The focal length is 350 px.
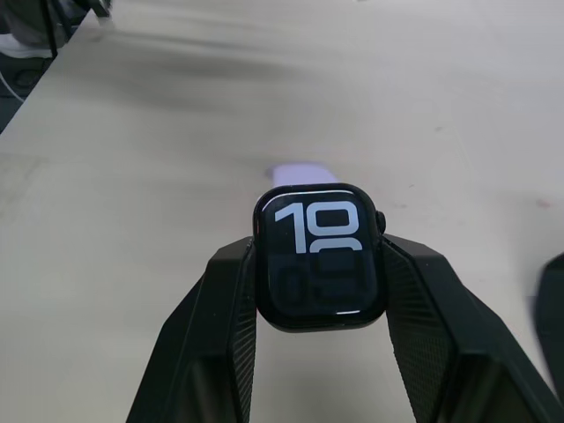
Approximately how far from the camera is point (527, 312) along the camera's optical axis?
0.183 meters

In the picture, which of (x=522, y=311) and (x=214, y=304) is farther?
(x=522, y=311)

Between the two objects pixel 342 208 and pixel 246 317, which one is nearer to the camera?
pixel 246 317

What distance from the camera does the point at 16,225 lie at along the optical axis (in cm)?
17.5

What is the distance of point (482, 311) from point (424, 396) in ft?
0.071

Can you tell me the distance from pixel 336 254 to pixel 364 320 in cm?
1.8

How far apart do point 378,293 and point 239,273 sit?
0.036 metres

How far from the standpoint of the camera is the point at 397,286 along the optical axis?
0.271ft

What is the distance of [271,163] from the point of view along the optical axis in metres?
0.217

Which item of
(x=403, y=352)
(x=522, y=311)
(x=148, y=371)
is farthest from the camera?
(x=522, y=311)

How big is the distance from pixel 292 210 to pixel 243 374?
0.143ft

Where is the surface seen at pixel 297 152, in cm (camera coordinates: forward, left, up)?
(22.7, -0.9, 3.8)

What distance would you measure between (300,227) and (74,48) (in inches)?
10.61

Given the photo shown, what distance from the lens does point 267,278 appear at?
8.9 centimetres

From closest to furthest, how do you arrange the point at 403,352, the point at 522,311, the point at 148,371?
the point at 148,371 → the point at 403,352 → the point at 522,311

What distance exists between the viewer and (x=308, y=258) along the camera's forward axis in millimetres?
89

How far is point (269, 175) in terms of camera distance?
21.0cm

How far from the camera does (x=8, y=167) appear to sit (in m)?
0.193

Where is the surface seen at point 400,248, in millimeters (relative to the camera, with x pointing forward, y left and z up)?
(85, -29, -9)

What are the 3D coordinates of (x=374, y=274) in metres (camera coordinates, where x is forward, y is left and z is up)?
(0.088, -0.023, -0.016)

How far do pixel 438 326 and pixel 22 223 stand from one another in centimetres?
19.9

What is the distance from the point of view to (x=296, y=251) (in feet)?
0.295
